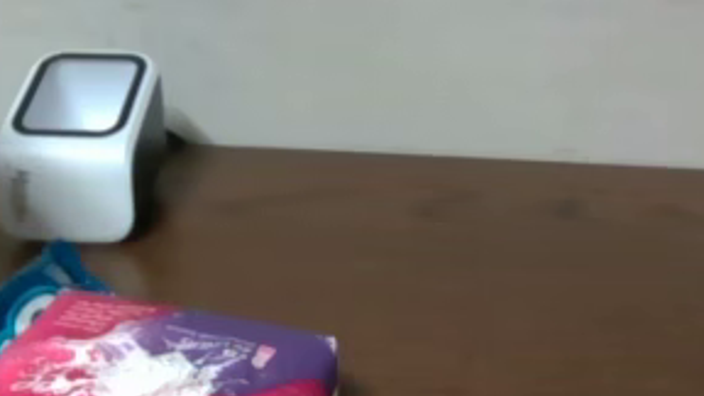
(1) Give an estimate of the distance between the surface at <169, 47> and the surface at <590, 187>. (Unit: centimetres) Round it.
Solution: 32 cm
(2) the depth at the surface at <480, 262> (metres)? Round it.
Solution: 0.47 m
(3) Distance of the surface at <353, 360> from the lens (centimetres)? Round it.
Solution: 39 cm
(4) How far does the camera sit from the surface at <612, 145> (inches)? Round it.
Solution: 23 in
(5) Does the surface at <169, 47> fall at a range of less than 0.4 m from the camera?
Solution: No
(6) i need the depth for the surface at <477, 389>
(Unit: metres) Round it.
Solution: 0.37 m
